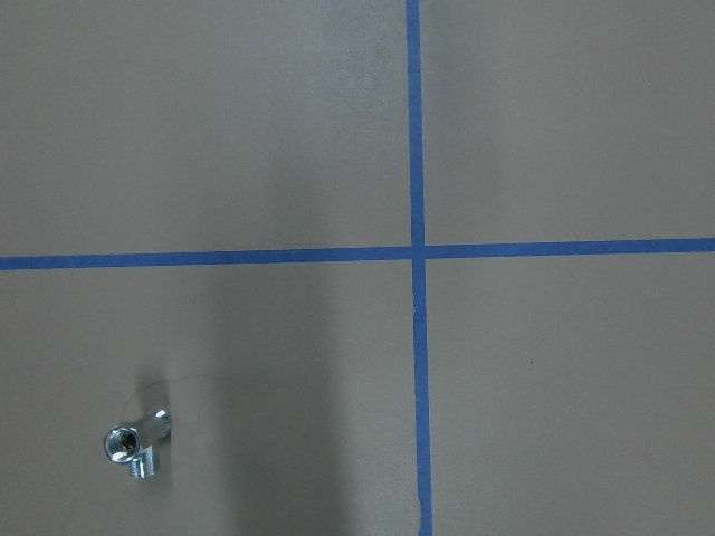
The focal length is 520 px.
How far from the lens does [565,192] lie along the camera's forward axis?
0.390 m

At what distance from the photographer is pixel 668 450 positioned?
14.95 inches

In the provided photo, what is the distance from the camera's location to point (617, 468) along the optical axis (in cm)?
38.1

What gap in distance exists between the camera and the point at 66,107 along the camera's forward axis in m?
0.410

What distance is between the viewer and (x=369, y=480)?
1.272 feet

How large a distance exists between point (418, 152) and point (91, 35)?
0.278 metres

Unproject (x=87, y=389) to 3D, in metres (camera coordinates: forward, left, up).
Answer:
(0.400, 0.210, -0.096)

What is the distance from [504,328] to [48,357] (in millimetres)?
354

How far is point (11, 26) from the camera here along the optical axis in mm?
414

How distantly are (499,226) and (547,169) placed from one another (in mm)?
57

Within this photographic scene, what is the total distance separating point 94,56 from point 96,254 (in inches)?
6.24

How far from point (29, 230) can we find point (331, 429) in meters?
0.285

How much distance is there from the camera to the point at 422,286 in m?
0.392

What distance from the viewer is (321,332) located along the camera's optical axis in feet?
1.293

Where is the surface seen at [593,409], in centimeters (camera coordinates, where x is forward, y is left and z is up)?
(38.3, -17.6, -10.7)

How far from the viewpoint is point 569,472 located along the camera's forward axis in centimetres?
38.2

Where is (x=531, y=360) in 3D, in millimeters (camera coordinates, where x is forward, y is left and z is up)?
(386, -130, -71)

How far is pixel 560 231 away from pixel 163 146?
0.314 meters
